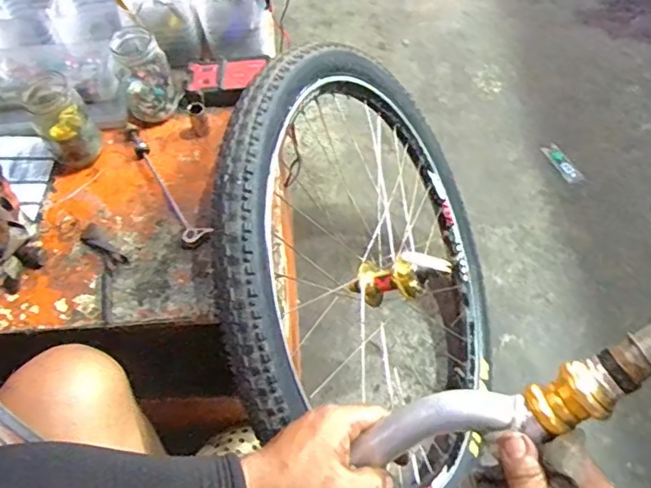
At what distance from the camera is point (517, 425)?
43.4 centimetres

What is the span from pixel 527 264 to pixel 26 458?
0.948 meters

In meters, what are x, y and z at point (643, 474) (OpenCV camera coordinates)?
(0.502, 0.365, 0.953)

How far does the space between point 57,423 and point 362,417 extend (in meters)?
0.251

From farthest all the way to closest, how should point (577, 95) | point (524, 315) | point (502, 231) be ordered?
point (577, 95) > point (502, 231) > point (524, 315)

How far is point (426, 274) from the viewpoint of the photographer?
78.4 cm

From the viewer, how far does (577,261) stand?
3.736ft

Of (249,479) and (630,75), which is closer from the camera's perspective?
(249,479)

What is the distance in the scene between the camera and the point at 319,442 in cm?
45.6

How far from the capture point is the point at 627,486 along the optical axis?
948 mm

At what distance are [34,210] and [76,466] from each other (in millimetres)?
336

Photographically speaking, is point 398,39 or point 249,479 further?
point 398,39

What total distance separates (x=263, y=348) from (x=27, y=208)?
1.118 ft

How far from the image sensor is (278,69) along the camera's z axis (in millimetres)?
646

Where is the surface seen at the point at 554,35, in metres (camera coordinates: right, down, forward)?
(0.559, -0.511, 1.464)

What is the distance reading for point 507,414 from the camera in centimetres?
44.2

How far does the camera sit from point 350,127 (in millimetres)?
1305

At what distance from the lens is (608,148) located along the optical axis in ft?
4.222

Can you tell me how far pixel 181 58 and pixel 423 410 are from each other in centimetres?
54.6

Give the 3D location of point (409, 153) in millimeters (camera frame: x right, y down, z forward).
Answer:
(135, -146, 954)

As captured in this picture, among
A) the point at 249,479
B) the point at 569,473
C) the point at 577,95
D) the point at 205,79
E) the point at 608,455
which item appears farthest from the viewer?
the point at 577,95

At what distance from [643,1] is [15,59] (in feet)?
4.819

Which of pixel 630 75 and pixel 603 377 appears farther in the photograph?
pixel 630 75
